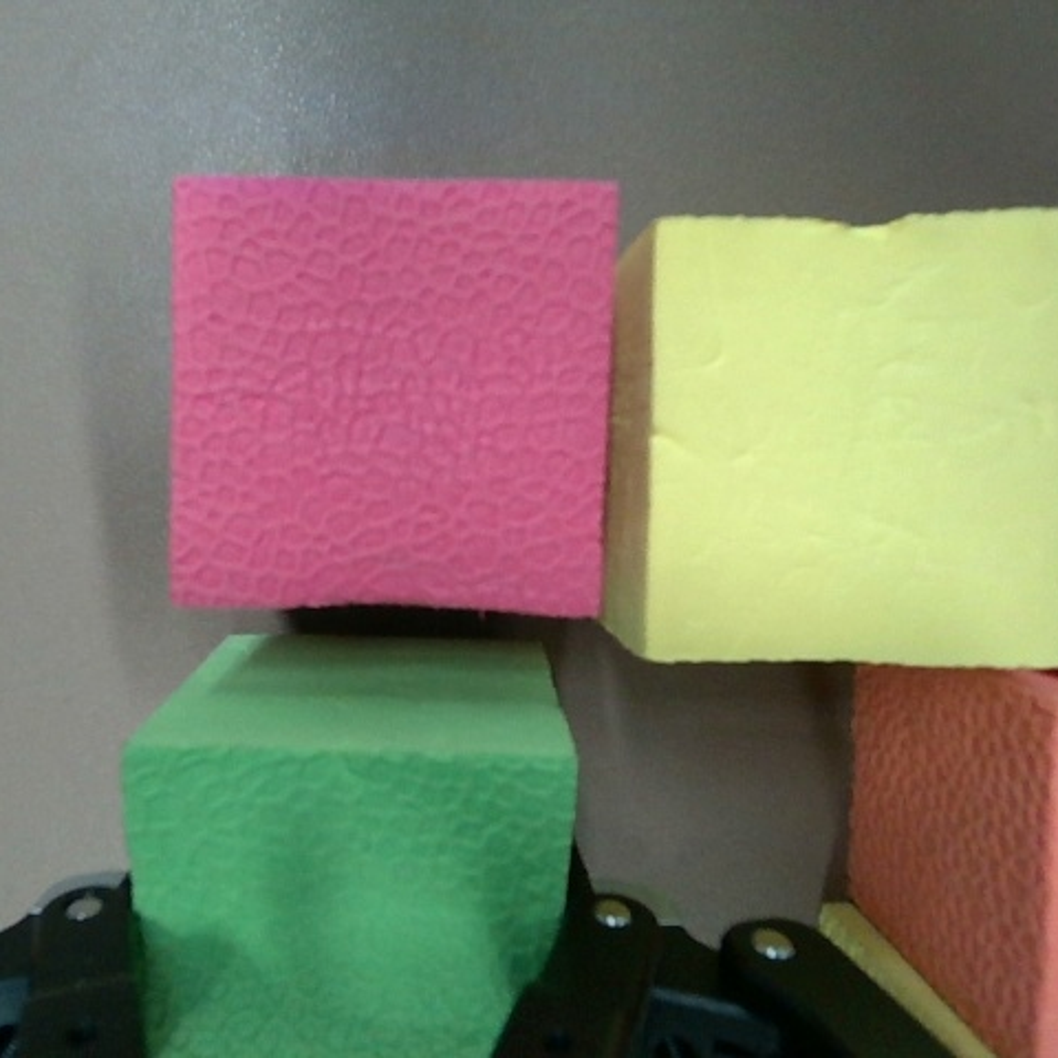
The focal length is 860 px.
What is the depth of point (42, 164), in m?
0.172
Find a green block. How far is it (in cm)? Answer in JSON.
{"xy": [351, 849], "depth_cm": 10.9}
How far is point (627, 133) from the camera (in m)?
0.171
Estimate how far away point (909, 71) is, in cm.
16.9
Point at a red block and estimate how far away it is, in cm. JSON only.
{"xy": [395, 400], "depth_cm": 11.7}
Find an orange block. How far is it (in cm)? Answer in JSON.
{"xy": [995, 849], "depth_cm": 13.1}
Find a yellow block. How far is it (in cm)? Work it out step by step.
Location: (849, 428)
Edge pixels: (842, 661), (850, 224)
Apparent span = √((850 - 842)² + (661 - 224)²) = 437 px
Real span ≈ 5.9 cm
Distance = focal length · real span / apparent span = 860 · 5.9 / 437 = 11.6 cm
